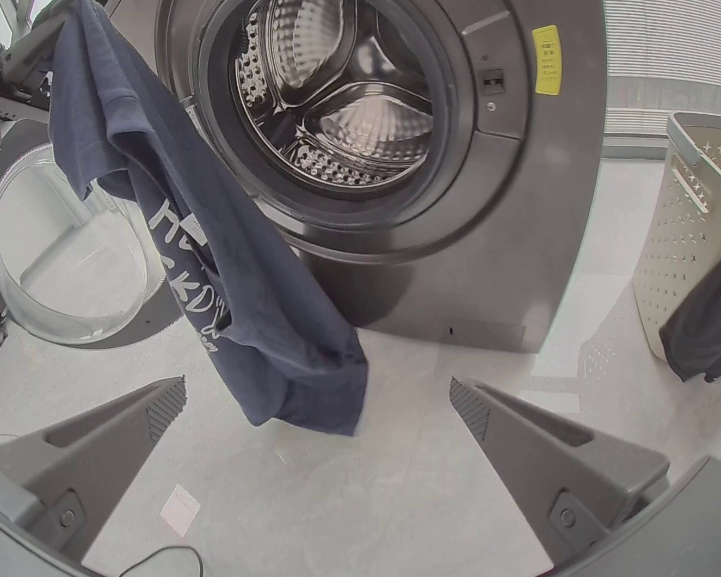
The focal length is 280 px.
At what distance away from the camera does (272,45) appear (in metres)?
0.439

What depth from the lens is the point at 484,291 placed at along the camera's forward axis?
0.393 meters

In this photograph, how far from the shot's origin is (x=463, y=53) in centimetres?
17.8

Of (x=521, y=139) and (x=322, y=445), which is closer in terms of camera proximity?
(x=521, y=139)

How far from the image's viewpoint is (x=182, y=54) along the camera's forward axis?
228 mm

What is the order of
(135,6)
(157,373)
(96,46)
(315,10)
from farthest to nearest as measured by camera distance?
(157,373) → (315,10) → (135,6) → (96,46)

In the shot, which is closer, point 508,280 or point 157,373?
point 508,280

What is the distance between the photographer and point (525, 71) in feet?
0.553

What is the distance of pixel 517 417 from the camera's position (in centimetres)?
7.7

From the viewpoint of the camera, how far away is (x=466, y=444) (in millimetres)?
441

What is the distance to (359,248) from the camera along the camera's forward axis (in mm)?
416

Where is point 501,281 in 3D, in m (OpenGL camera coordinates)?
(0.188, 0.005, -0.364)

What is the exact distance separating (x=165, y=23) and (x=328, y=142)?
1.385 ft

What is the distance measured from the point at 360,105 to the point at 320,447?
0.671 meters

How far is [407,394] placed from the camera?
0.523 meters

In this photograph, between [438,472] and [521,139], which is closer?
[521,139]

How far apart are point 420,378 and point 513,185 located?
389 mm

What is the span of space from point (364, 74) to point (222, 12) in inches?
12.94

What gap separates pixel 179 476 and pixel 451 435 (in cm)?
55.2

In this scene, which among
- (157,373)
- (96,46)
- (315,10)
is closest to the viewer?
(96,46)

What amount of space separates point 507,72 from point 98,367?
4.165ft

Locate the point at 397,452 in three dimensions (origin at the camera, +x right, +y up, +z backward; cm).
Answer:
(6.9, -28.0, -46.2)

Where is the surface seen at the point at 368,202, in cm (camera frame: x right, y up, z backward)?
(1.3, 12.0, -39.0)
